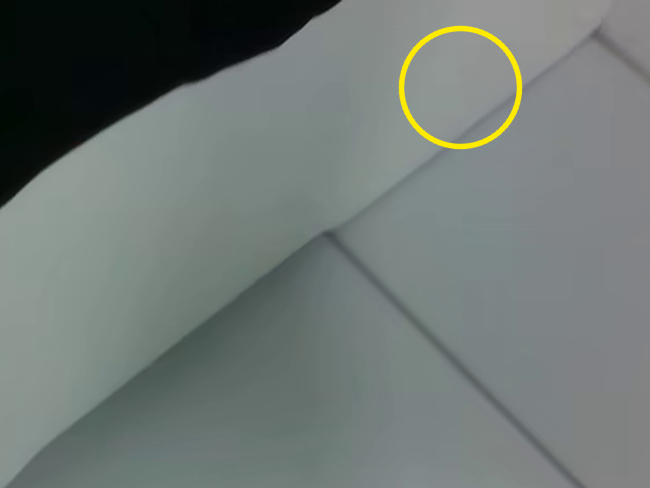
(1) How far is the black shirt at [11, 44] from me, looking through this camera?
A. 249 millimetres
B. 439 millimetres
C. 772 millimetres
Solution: B
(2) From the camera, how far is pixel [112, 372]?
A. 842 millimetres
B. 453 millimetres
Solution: A
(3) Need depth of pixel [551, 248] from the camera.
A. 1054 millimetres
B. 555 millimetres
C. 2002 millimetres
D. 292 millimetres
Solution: A
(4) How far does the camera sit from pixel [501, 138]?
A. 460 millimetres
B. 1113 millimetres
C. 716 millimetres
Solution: B
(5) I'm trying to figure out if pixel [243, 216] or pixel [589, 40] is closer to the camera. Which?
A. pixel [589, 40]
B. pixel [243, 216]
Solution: B
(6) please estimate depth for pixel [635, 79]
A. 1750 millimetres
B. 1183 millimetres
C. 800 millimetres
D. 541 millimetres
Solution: B
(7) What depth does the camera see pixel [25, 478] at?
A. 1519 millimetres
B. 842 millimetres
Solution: B
